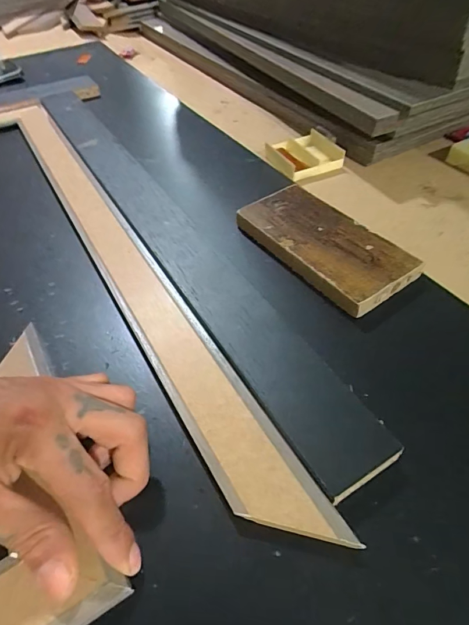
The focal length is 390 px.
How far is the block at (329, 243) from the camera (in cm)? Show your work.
Edge pixels: (254, 202), (394, 295)
Actual size: about 14.6 cm
Size in pixels = sqrt((394 - 254)^2 + (295 - 202)^2) = 168 px
Distance = focal length * actual size / size in pixels = 390 * 14.6 / 168 = 33.9 cm
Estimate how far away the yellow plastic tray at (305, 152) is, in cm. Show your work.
Edge pixels: (274, 167), (339, 146)
Actual size: about 8.0 cm
Size in pixels = sqrt((339 - 274)^2 + (167 - 146)^2) = 68 px
Distance = focal length * actual size / size in pixels = 390 * 8.0 / 68 = 45.9 cm
